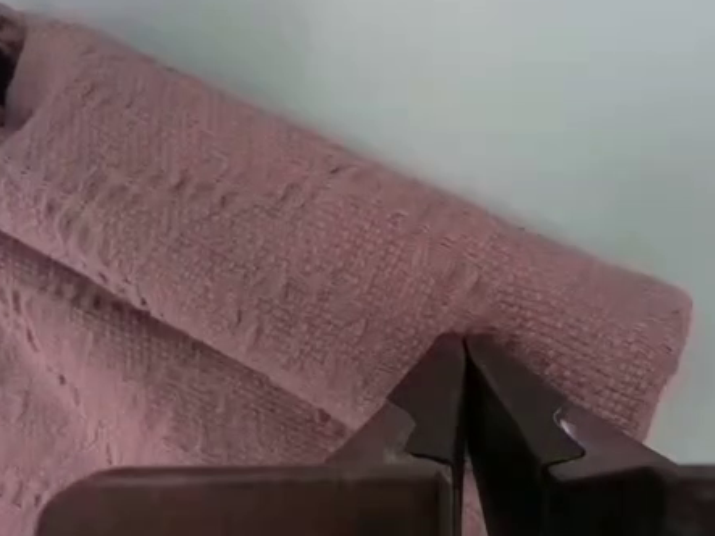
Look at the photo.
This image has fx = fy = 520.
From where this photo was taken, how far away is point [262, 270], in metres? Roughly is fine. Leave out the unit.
0.12
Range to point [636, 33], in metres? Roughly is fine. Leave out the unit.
0.13
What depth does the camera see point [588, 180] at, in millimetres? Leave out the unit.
132
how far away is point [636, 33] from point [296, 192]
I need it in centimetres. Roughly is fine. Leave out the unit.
10
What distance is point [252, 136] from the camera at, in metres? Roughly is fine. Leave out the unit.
0.13
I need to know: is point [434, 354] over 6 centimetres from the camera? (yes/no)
yes
